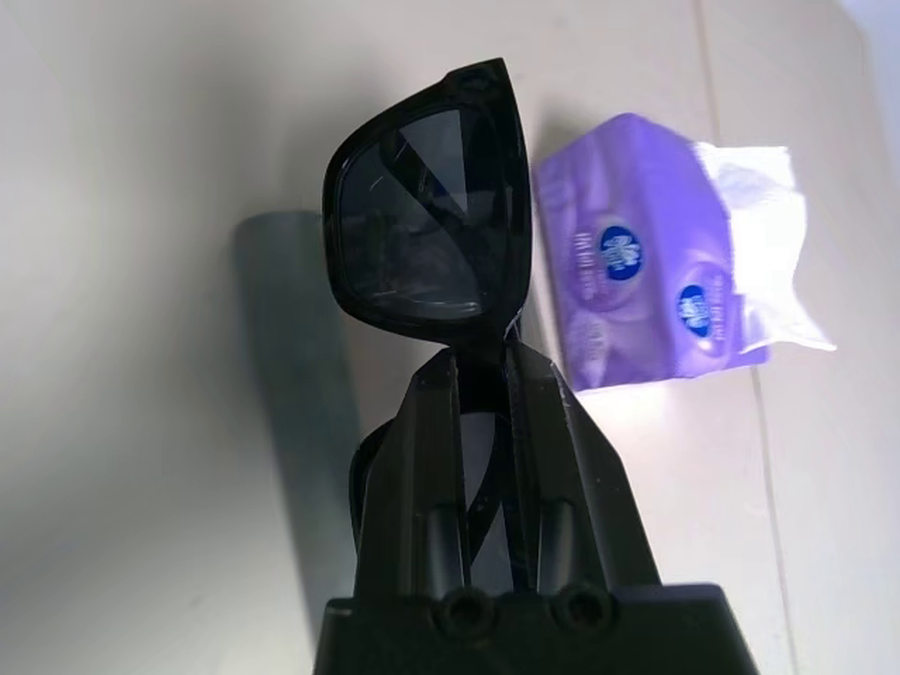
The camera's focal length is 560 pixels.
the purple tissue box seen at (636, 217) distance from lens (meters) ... 0.240
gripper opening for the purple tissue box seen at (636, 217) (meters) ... 0.080
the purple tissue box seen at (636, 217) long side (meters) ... 0.117
